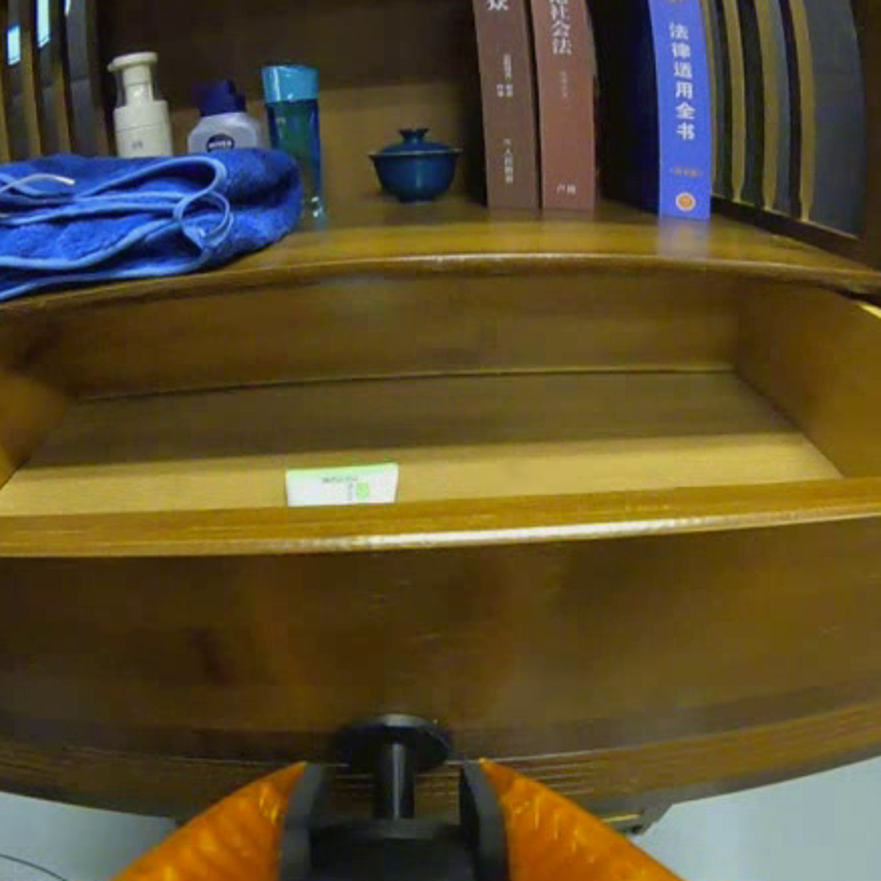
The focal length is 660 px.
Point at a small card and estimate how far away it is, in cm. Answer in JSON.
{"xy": [340, 485], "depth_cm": 33.4}
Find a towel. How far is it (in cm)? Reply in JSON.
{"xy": [113, 220], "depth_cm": 26.4}
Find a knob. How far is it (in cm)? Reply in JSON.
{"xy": [393, 749], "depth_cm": 13.4}
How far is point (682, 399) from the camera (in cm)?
39.1
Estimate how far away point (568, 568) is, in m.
0.117
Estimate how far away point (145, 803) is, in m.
0.150
